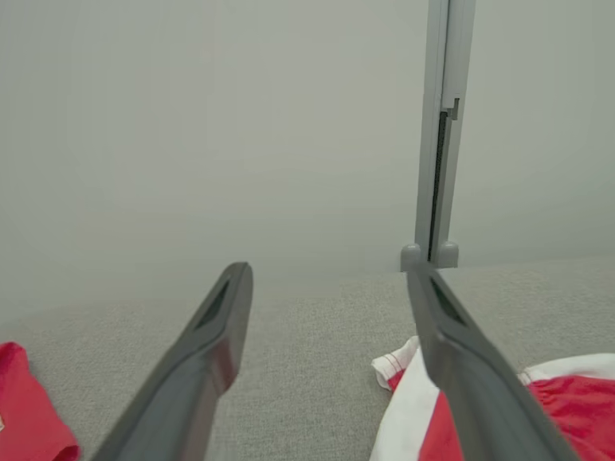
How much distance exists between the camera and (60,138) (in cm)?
64.2

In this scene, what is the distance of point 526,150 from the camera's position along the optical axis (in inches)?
25.84

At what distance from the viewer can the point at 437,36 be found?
1.932 feet

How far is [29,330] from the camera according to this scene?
1.292 ft

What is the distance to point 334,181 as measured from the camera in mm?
682

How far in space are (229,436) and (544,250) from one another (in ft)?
2.388

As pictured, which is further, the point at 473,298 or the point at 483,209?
the point at 483,209

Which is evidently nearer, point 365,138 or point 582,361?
point 582,361

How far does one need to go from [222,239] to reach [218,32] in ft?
1.098

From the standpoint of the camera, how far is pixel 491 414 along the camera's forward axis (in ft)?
0.200

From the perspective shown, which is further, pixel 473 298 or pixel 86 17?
pixel 86 17

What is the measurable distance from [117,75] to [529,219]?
29.14 inches

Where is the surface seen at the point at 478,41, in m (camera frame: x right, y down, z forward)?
(0.262, -0.291, 0.586)

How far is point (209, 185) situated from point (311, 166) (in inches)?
6.90

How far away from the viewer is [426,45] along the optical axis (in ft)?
1.944

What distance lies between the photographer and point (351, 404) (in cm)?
24.9

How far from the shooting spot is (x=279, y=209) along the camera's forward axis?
2.298 ft

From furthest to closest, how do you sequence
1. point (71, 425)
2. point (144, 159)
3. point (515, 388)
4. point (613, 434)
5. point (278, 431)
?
1. point (144, 159)
2. point (71, 425)
3. point (278, 431)
4. point (613, 434)
5. point (515, 388)

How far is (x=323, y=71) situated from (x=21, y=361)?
518 mm

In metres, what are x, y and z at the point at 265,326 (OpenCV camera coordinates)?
(-0.036, 0.084, 0.346)

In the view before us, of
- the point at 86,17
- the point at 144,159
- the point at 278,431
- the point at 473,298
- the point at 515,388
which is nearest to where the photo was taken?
the point at 515,388

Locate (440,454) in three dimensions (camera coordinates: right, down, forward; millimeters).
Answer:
(65, 110, 181)

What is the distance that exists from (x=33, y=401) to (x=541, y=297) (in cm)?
41.7
